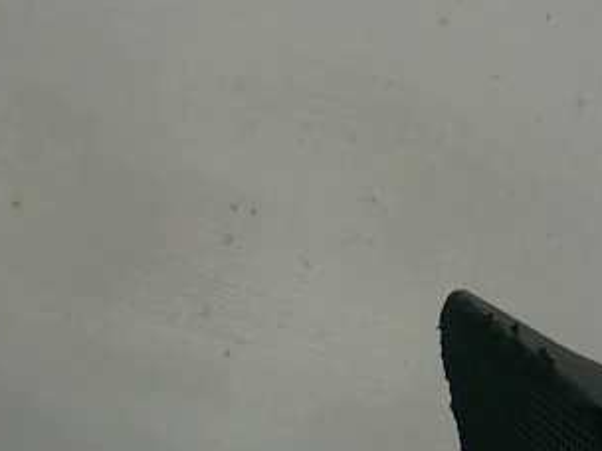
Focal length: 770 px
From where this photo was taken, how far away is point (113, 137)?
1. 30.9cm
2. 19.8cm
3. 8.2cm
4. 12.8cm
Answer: 1
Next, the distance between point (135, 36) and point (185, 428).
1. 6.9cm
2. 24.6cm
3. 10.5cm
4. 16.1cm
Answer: 4
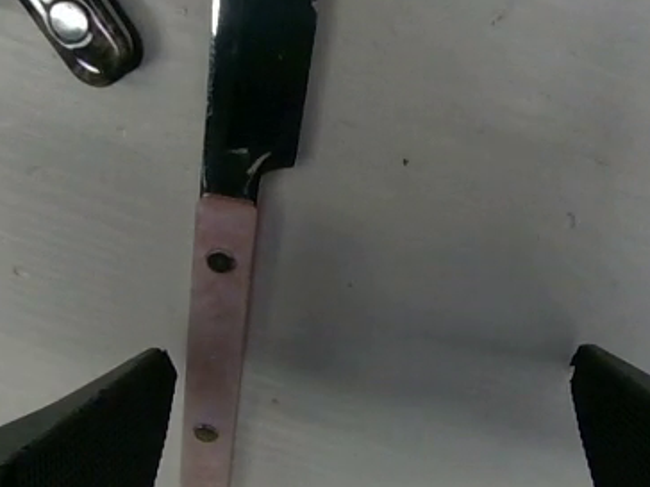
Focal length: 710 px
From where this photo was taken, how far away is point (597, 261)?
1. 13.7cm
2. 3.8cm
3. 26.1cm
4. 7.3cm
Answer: 1
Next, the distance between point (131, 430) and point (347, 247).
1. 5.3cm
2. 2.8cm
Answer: 1
